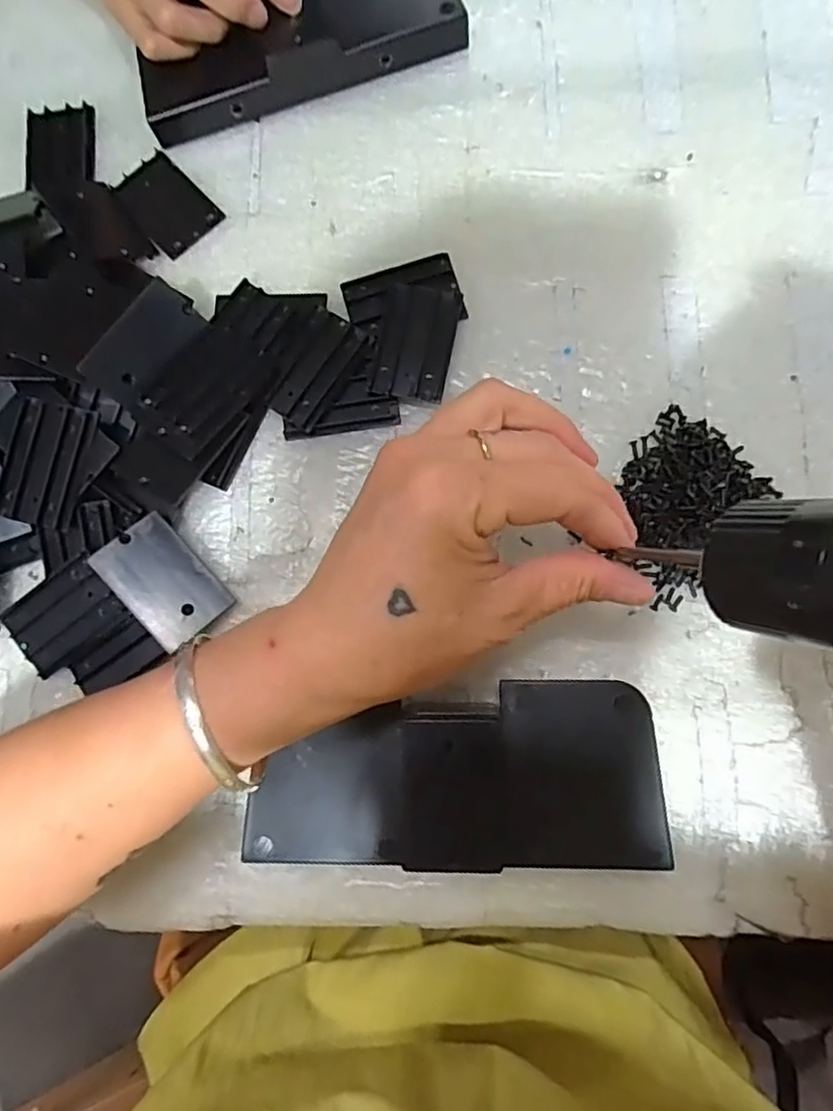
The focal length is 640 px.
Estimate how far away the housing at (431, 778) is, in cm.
25.6
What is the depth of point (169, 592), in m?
0.28
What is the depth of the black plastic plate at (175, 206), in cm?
32.7
